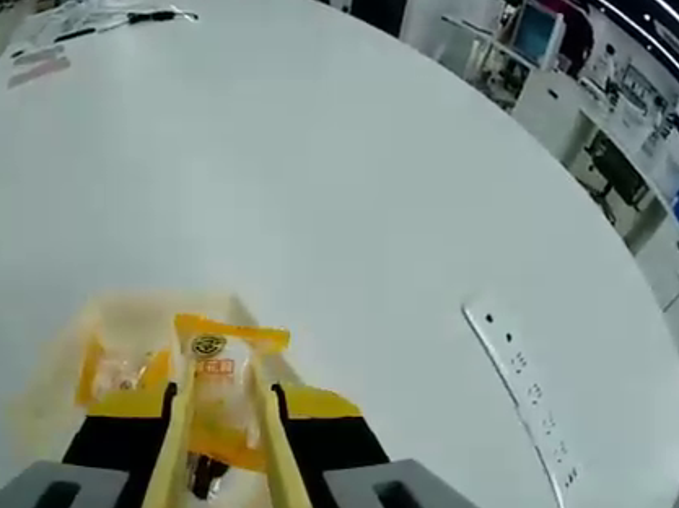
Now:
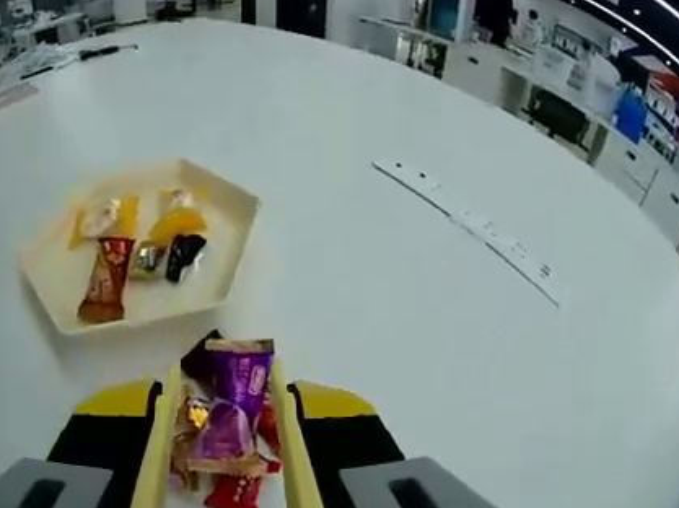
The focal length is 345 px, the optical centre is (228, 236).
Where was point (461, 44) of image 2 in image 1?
[544, 73]
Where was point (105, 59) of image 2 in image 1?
[156, 27]
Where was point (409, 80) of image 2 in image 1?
[505, 136]
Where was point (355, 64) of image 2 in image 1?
[449, 96]
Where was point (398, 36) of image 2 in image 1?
[474, 40]
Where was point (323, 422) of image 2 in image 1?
on the gripper
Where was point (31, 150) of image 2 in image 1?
[42, 177]
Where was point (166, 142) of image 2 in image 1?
[215, 214]
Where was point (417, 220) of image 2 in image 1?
[483, 410]
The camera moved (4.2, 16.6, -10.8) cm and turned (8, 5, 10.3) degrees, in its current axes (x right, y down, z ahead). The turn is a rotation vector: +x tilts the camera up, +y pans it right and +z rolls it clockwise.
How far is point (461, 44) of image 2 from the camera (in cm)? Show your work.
Match in image 1: (544, 73)
Lens distortion: too large to triangulate
Depth by eye ~ 153.5 cm
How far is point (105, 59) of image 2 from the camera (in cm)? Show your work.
Match in image 1: (156, 27)
Lens distortion: too large to triangulate
Depth by eye ~ 96.0 cm
